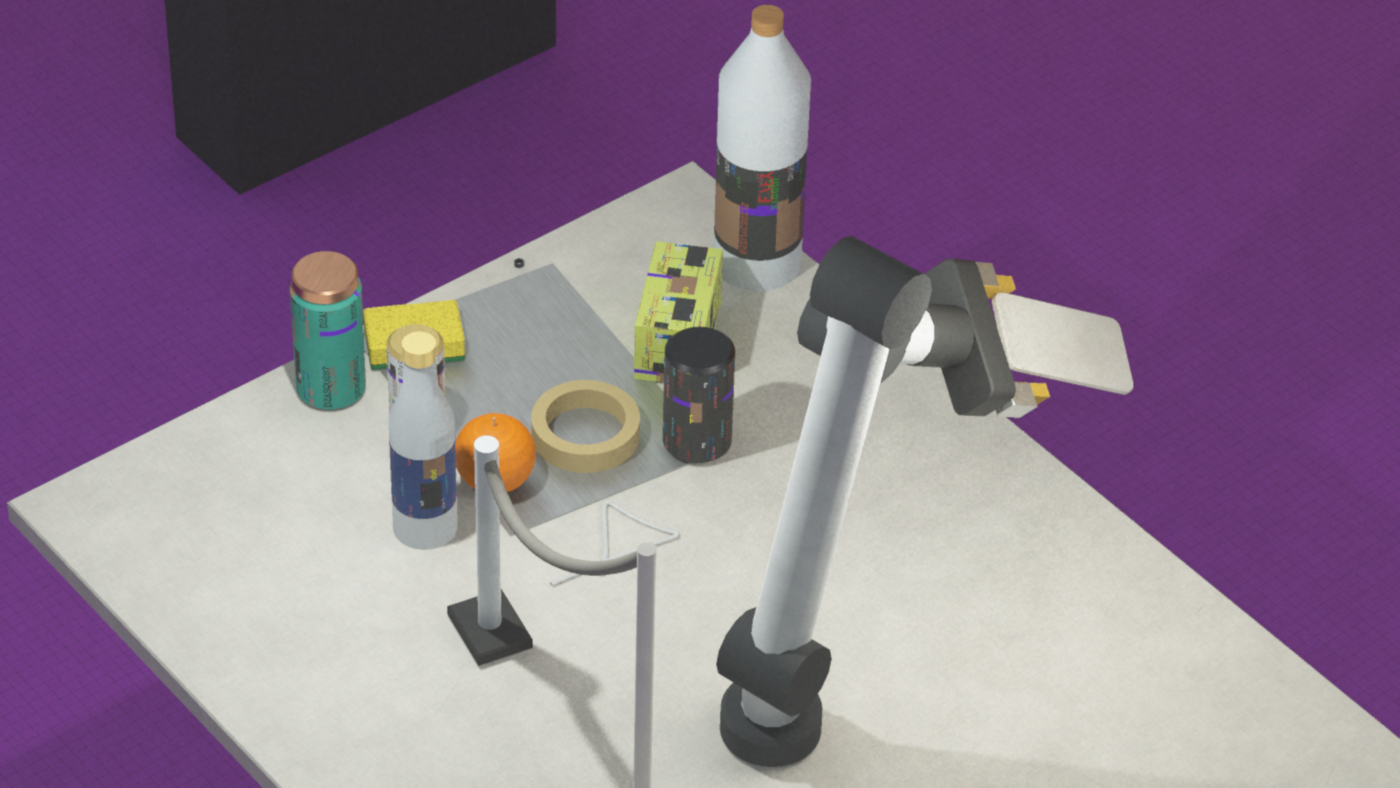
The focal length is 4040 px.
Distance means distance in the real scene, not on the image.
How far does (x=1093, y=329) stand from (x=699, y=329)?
14.49 inches

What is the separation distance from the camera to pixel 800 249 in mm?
4005

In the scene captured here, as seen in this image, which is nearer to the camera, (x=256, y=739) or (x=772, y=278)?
(x=256, y=739)

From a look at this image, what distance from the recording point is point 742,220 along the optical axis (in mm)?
3944

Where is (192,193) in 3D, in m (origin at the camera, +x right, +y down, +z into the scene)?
(-0.679, -0.268, 5.407)

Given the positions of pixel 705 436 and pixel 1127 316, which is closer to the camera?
pixel 705 436

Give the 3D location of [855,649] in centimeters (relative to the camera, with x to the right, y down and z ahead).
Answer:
(14.0, 23.1, 364.9)

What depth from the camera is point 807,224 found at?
5389mm

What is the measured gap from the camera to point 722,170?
12.876 feet

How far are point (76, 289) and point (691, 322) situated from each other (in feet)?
5.32

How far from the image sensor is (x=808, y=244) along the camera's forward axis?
5.36 m

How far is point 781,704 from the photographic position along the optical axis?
347.9 cm

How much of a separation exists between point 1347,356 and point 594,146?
1.06 meters

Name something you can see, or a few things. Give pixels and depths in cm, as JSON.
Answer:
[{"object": "bottle", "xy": [422, 451], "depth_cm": 364.3}]

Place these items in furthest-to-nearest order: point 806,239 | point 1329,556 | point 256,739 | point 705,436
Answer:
point 806,239 > point 1329,556 > point 705,436 > point 256,739

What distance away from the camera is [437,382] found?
3624 mm

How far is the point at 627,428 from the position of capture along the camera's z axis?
381.5cm

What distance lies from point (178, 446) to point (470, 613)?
365 mm
